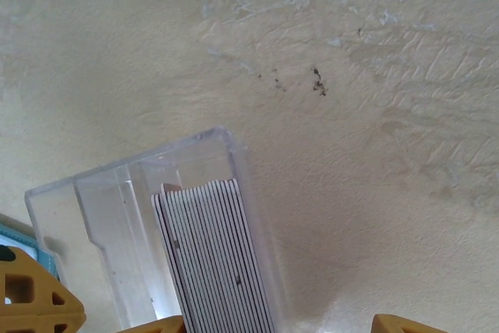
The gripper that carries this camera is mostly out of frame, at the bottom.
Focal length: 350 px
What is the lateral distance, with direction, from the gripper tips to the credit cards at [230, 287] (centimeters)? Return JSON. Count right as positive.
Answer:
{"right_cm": -1.2}
